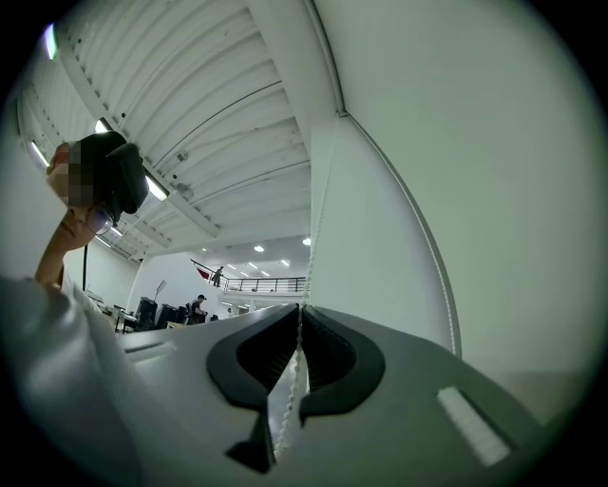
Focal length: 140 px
estimated 3D distance, point (378, 211) to point (325, 154) - 29.2 cm
depth of point (378, 211) - 25.3 cm
point (176, 283) depth estimate - 312.7 cm
nearest pick (point (174, 227), point (390, 304)) - Point (390, 304)
farther from lens, point (359, 308) or point (278, 118) - Point (278, 118)
